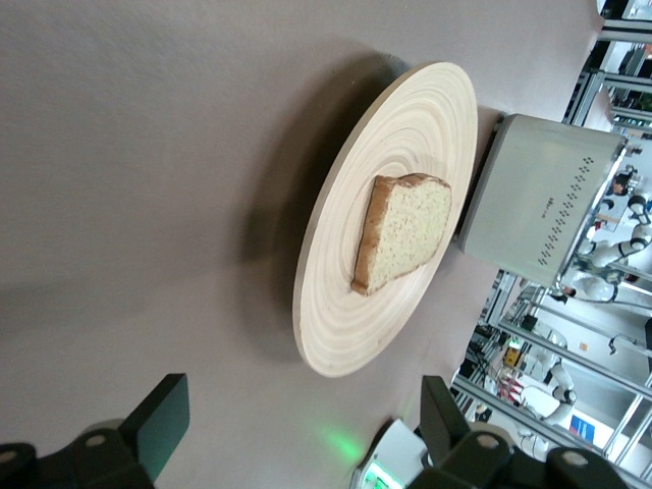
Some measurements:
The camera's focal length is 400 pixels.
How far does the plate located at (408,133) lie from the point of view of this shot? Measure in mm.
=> 348
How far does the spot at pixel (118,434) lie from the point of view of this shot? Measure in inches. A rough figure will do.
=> 4
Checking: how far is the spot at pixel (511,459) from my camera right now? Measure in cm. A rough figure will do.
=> 10
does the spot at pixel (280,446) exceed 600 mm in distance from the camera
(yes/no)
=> no
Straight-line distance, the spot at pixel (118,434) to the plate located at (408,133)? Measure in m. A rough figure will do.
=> 0.31
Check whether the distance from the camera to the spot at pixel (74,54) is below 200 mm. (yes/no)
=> yes
